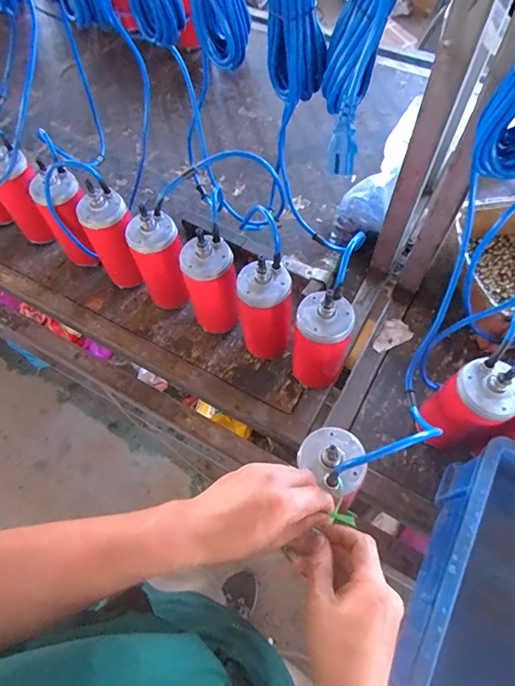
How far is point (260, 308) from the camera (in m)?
0.589
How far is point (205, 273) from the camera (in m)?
0.614
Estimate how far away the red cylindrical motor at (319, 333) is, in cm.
59.9
